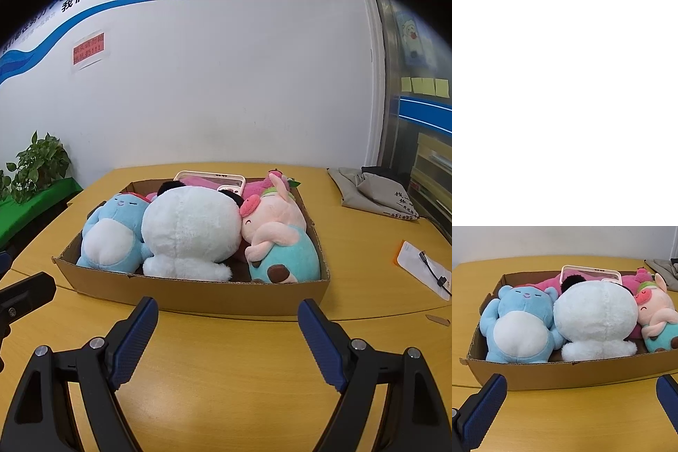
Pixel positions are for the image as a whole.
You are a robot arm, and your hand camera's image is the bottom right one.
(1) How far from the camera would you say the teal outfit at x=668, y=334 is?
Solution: About 30.7 cm
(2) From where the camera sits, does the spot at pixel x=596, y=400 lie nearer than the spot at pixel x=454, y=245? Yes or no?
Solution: Yes
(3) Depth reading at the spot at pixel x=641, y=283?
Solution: About 38.8 cm
